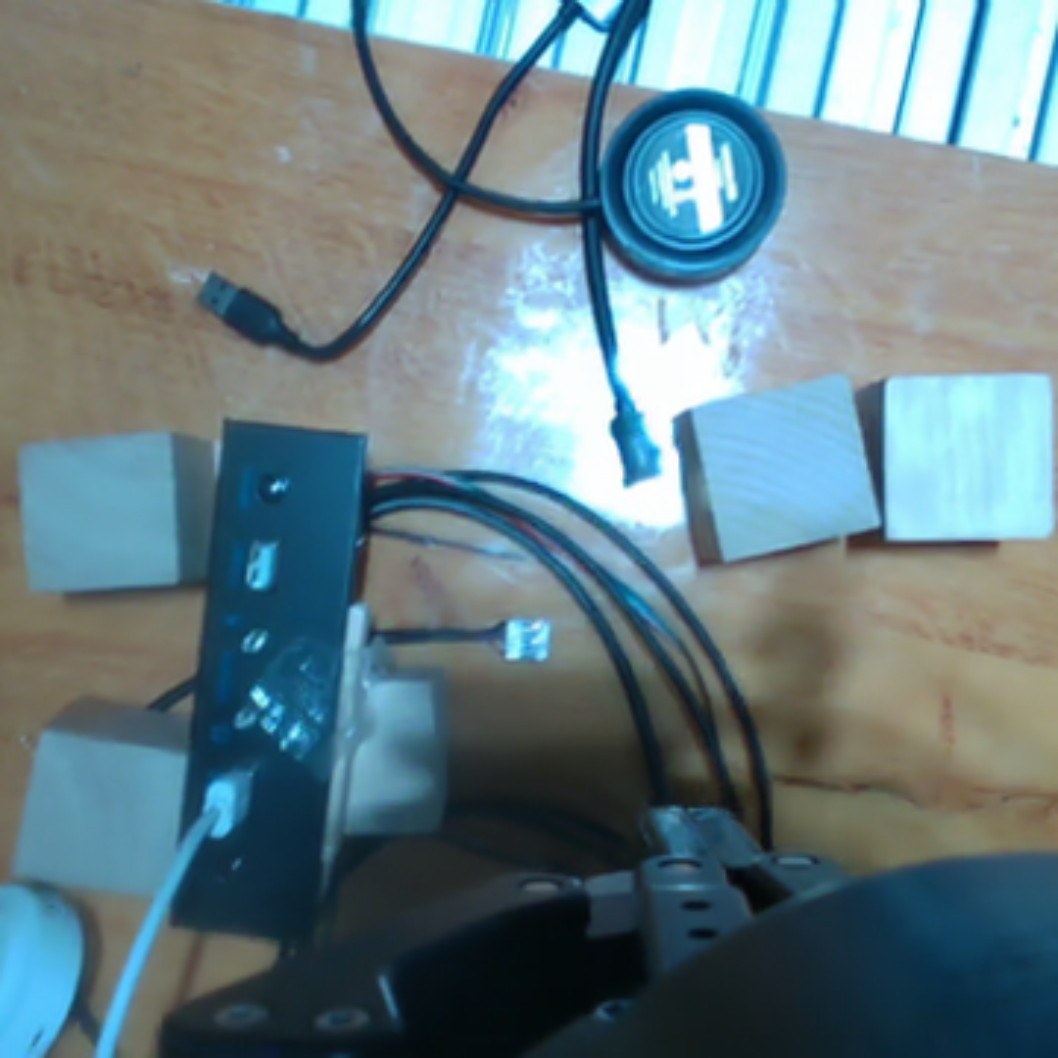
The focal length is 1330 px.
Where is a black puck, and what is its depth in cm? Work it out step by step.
Location: (695, 151)
Endpoints: (693, 92), (693, 280)
Size in pixels = 280 − 92 = 188 px
Physical size ≈ 6.0 cm
Distance from the camera = focal length × physical size ÷ size in pixels = 1330 × 6.0 ÷ 188 = 42.4 cm
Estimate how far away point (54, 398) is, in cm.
46.5
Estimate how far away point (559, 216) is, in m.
0.45
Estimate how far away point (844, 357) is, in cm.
45.0
